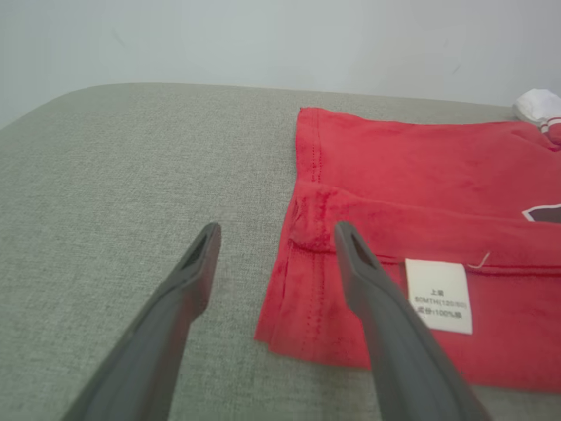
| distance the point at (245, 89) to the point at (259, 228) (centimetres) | 24 |
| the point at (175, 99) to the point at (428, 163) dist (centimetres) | 26 |
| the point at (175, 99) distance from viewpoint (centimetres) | 31 |
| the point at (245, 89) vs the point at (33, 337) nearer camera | point at (33, 337) |
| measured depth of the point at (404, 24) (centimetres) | 46 |
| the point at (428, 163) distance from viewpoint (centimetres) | 21 |
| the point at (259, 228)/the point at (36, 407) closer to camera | point at (36, 407) |
